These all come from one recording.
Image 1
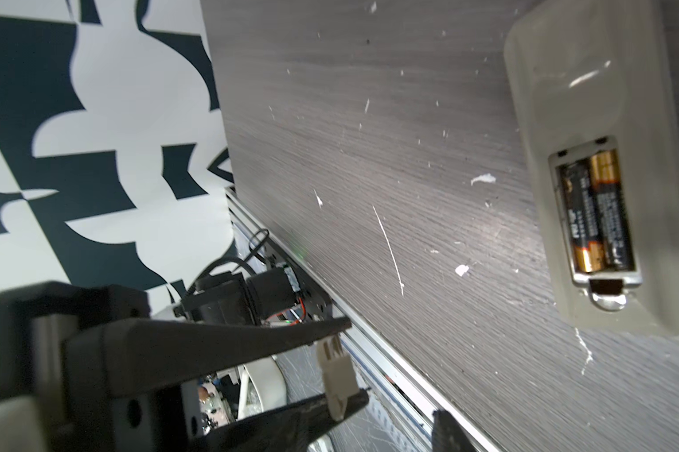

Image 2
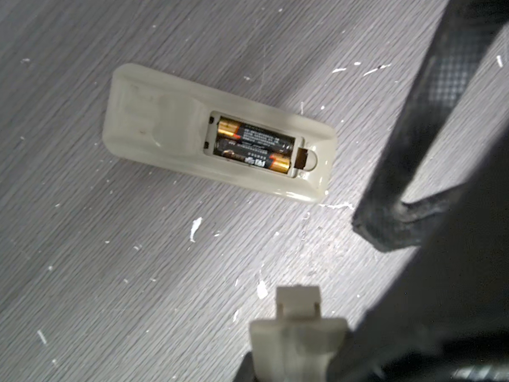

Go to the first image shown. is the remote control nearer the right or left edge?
Right
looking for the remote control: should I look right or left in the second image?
Left
